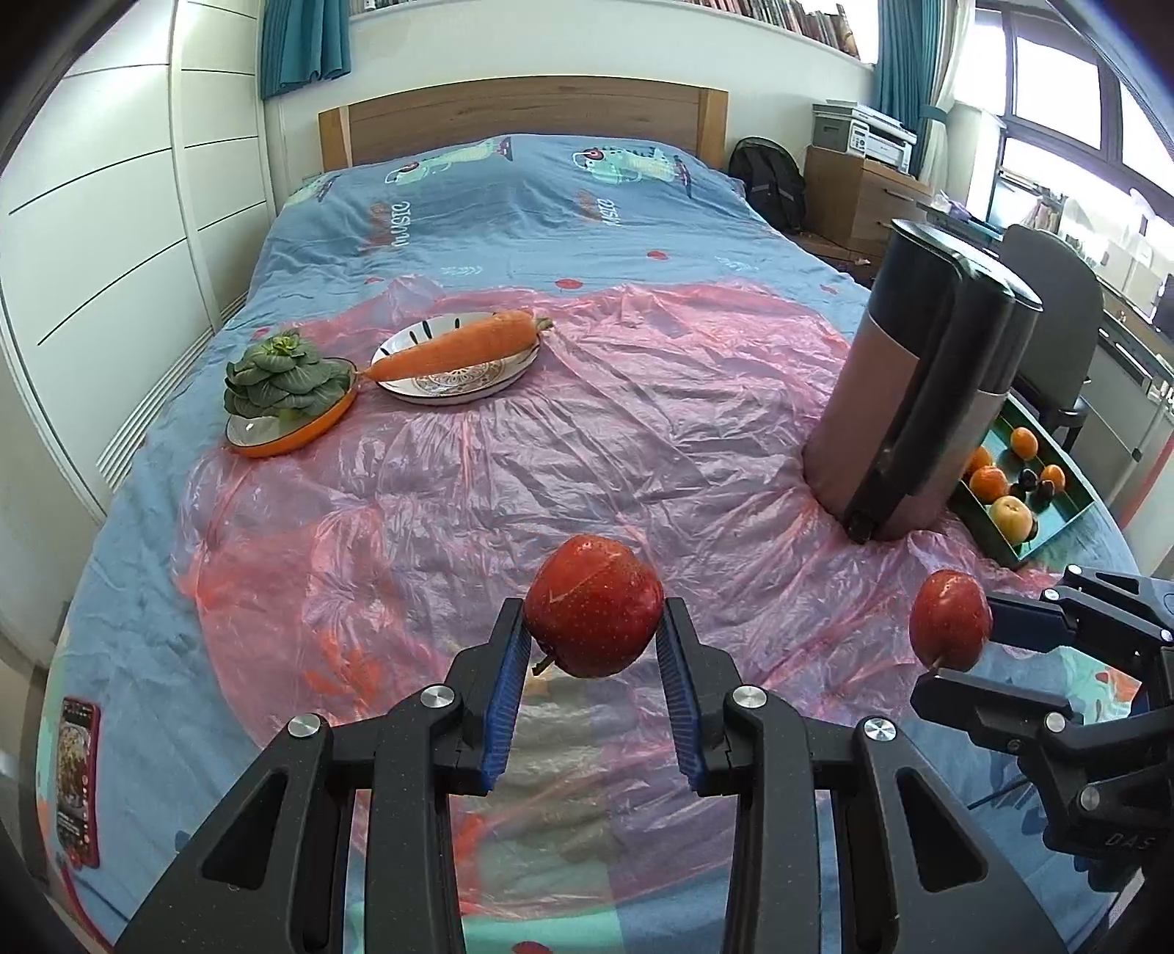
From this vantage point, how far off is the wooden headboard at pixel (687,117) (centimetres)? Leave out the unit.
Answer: 126.4
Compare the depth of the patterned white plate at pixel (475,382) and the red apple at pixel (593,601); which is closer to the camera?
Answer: red apple
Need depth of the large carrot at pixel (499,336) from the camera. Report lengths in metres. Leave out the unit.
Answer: 0.451
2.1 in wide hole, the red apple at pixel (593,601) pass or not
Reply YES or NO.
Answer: YES.
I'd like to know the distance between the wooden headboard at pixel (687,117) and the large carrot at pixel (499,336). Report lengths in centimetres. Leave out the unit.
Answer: 161.3
